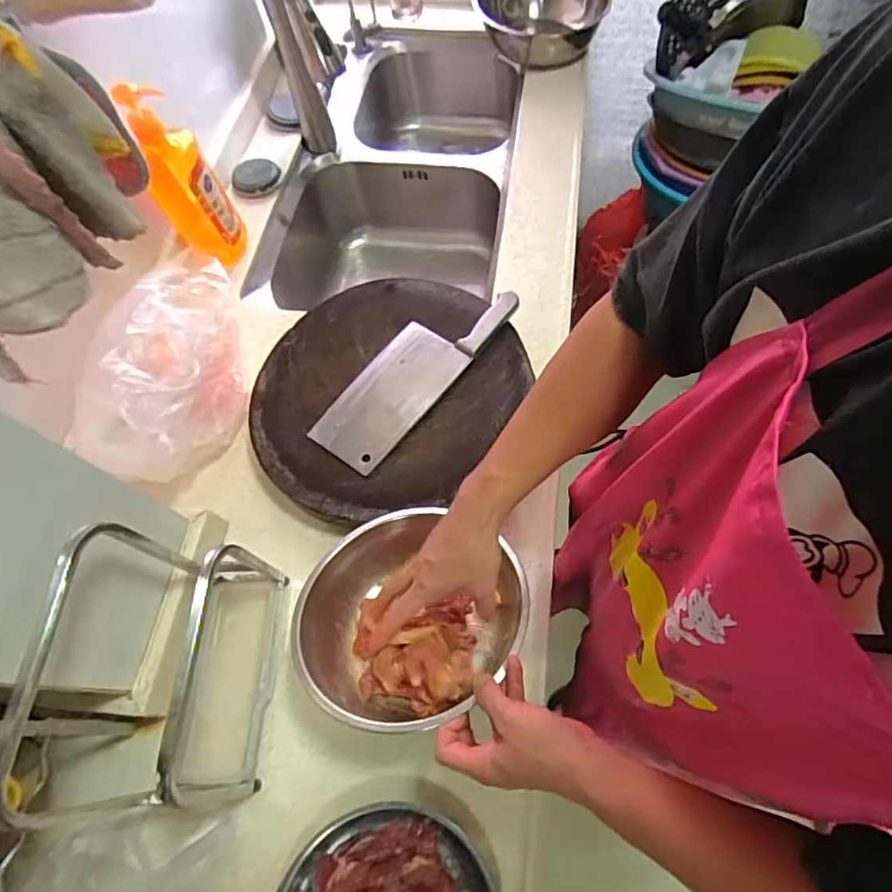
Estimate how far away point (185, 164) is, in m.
0.743
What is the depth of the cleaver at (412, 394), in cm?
71.4
